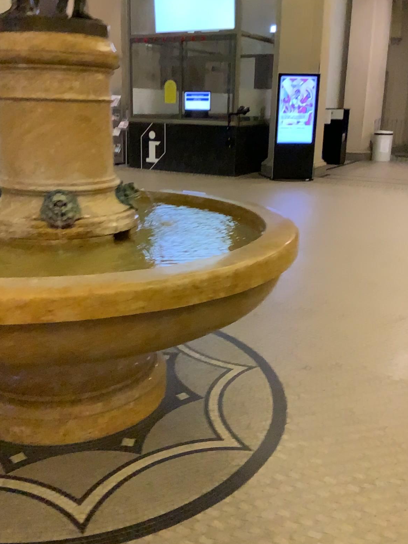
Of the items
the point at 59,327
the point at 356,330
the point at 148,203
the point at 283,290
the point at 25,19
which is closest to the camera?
the point at 59,327

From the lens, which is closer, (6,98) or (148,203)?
(6,98)

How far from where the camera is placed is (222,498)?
1.85m

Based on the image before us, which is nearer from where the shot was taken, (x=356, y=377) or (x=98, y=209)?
(x=98, y=209)

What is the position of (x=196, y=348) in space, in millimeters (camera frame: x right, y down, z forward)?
(-41, 401, 2939)

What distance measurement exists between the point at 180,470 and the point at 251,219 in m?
1.13

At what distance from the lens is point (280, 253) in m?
1.82

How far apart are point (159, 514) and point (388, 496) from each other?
765mm

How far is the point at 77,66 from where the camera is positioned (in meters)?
1.97

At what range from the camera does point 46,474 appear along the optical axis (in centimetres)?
194

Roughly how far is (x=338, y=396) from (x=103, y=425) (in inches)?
41.2

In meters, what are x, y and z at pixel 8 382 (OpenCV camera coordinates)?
(-0.76, 0.43, 2.19)

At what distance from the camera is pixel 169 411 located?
2.37 metres

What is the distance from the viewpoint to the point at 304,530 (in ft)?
5.70

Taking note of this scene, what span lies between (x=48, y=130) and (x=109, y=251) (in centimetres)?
50

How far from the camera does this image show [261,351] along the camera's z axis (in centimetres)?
295

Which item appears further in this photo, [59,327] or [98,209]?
[98,209]

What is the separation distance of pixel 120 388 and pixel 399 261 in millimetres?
3064

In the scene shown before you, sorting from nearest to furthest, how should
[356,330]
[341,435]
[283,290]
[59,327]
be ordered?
[59,327] < [341,435] < [356,330] < [283,290]

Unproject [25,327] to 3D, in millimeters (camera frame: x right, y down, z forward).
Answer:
(-465, 144, 1453)

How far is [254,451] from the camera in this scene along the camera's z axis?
6.89ft

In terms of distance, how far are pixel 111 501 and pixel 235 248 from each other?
2.97ft

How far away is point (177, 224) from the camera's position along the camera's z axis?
2434mm
